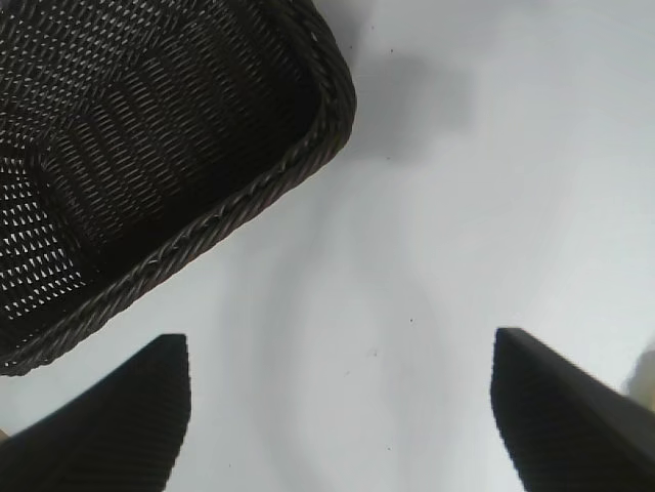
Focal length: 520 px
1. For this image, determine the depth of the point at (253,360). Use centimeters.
35.5 cm
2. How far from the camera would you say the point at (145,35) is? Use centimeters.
34.9 cm
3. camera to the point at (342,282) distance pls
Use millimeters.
341 mm
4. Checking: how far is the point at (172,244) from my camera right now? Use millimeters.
282 mm
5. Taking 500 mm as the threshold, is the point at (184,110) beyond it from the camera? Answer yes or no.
no
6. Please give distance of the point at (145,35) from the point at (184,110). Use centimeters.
5.3 cm
